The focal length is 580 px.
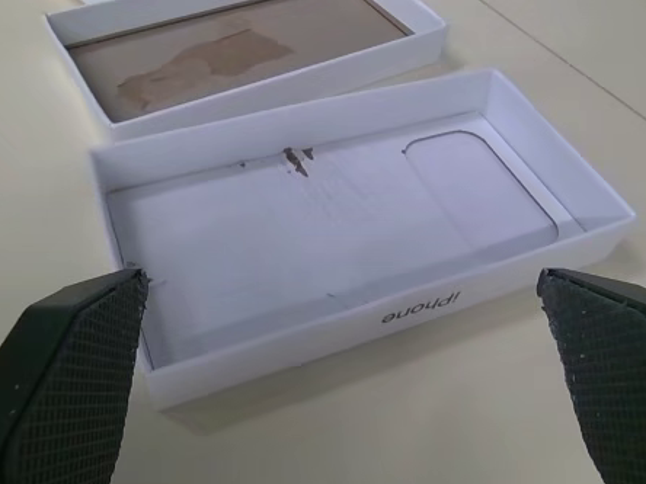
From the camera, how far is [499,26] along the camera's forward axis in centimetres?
32.8

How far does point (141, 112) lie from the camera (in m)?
0.259

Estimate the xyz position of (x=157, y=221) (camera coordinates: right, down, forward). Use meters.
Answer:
(-0.064, -0.008, 0.219)

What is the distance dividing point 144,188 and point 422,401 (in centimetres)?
13.5

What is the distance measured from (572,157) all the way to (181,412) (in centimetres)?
17.9

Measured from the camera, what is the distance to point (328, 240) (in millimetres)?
219

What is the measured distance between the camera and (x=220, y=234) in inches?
8.56

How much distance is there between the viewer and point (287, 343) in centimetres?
17.5

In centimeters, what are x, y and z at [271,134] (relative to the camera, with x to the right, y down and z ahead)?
(-2.2, -4.5, 24.0)

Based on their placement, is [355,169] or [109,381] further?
[355,169]

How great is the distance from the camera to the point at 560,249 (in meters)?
0.204

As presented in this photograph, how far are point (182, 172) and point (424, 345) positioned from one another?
11.9cm

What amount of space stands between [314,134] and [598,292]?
0.578ft

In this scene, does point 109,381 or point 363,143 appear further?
point 363,143

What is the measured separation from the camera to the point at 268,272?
20.8 cm

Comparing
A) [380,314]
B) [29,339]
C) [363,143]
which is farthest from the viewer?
[363,143]

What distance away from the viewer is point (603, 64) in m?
0.309

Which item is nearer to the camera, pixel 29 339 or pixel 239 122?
pixel 29 339

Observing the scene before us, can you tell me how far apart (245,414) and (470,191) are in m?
0.129

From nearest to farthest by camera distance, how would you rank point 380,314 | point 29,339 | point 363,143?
point 29,339 → point 380,314 → point 363,143

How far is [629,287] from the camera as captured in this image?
8.9cm

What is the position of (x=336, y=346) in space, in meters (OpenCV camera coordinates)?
(0.004, 0.034, 0.186)

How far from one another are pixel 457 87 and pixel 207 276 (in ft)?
0.467
